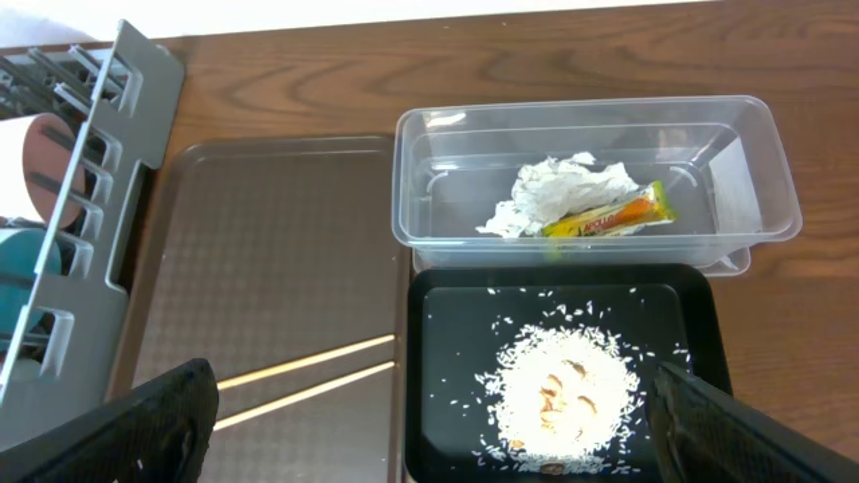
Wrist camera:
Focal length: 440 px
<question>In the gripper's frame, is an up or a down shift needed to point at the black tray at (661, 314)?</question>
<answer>down</answer>
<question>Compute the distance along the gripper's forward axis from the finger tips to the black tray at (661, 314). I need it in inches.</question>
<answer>10.7</answer>
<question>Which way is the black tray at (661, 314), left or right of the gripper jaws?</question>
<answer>right</answer>
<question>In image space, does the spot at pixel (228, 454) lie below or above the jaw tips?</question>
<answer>below</answer>
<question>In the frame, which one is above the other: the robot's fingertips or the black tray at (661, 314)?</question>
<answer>the black tray at (661, 314)</answer>
